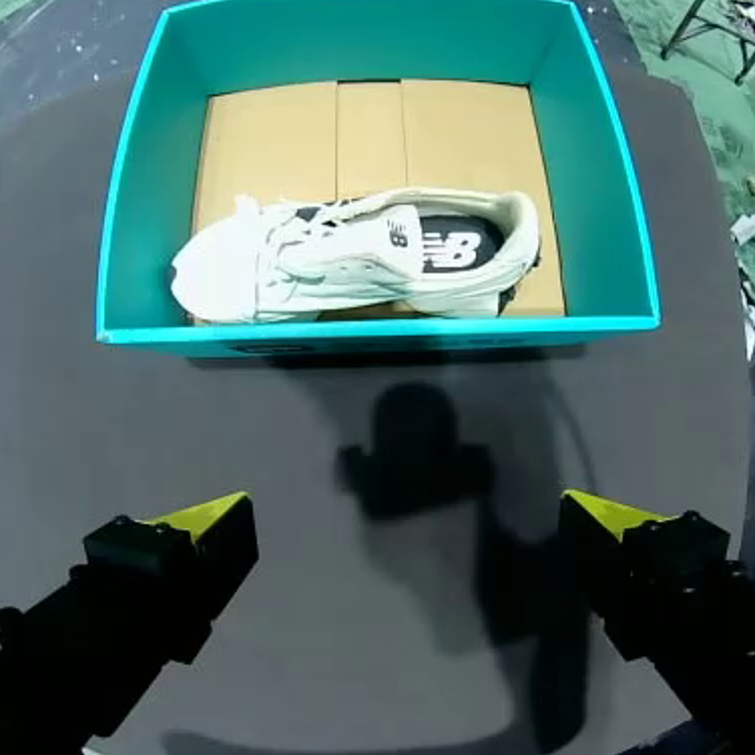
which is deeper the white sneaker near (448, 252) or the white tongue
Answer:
white sneaker
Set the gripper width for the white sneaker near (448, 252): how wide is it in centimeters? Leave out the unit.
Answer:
7.2
